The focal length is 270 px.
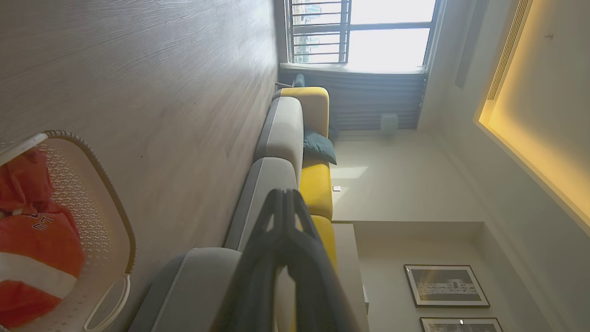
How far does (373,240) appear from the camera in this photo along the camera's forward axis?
2.867 metres

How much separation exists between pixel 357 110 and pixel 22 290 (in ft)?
13.001

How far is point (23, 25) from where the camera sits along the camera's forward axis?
438 mm

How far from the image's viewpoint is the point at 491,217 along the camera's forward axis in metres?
2.821

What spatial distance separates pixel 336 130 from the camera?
4.094 metres

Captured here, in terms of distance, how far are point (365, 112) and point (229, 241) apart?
315.9 centimetres

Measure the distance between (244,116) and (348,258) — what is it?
1485 millimetres

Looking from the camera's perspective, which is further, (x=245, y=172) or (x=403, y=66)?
(x=403, y=66)

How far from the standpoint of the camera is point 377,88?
378.9cm

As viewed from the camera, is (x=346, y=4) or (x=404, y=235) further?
(x=346, y=4)

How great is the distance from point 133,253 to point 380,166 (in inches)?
128.92

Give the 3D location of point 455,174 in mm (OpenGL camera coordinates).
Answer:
(1998, -110, -3357)

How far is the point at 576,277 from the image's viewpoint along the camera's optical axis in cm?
204.9

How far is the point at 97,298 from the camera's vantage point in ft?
1.447

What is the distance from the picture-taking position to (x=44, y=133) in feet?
1.101

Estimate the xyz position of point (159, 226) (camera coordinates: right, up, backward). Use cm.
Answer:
(-43.8, -19.5, -86.1)

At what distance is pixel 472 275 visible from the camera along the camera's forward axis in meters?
2.620

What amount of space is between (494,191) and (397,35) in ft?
7.784

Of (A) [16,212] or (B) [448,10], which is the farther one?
(B) [448,10]

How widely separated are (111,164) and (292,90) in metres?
2.620

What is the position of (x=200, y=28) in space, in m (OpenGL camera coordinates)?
(-0.421, 0.611, -1.178)

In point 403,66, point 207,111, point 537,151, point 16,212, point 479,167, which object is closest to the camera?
point 16,212

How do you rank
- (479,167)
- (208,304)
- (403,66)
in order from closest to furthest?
1. (208,304)
2. (479,167)
3. (403,66)
